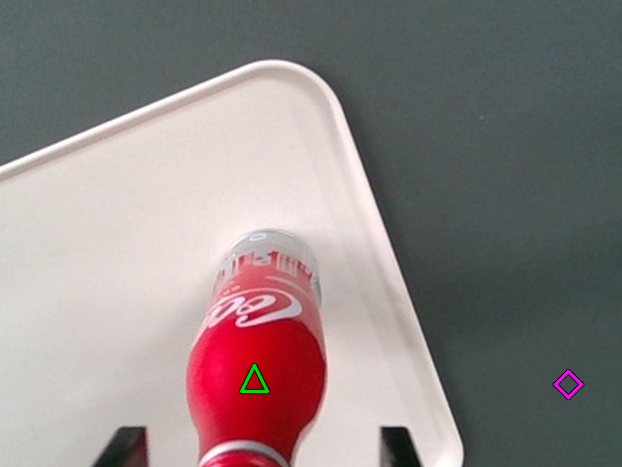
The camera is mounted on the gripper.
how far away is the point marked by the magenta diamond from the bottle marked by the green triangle Roughly 23.8 cm
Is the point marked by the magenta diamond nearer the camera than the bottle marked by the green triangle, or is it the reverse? The bottle marked by the green triangle
